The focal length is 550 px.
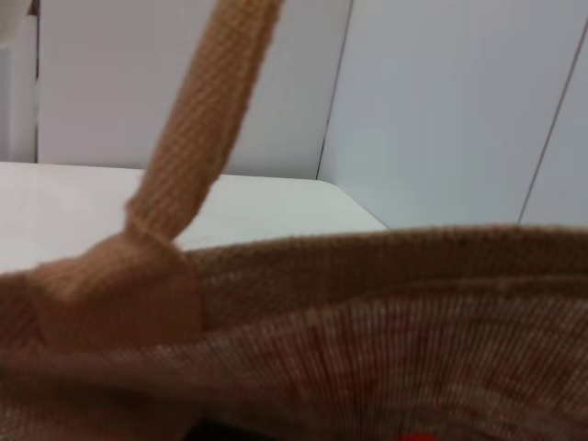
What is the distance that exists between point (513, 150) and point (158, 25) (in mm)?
464

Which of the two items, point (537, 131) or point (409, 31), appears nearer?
point (537, 131)

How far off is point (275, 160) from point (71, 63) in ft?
0.998

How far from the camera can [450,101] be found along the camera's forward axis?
1.911 ft

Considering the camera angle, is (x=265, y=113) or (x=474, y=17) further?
(x=265, y=113)

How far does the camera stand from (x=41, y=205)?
0.592m

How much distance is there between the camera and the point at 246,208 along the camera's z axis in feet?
2.162

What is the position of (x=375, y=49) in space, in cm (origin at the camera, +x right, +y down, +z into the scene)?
(9.7, -22.4, 72.5)

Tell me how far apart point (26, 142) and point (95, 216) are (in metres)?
0.211

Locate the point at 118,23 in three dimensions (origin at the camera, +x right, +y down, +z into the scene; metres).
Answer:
(-0.224, -0.245, 0.693)

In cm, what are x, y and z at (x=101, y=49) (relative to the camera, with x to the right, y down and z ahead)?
(-24.8, -21.6, 70.1)

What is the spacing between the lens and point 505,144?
0.509m

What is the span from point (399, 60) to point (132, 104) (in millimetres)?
351

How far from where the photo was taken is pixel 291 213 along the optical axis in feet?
2.183

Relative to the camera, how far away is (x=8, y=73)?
683 mm

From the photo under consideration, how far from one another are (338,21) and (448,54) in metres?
0.253

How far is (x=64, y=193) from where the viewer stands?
0.633 m

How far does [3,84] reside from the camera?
2.253ft

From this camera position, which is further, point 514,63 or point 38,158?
point 38,158

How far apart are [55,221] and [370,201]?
0.379 m

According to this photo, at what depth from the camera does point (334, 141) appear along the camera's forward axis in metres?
0.831
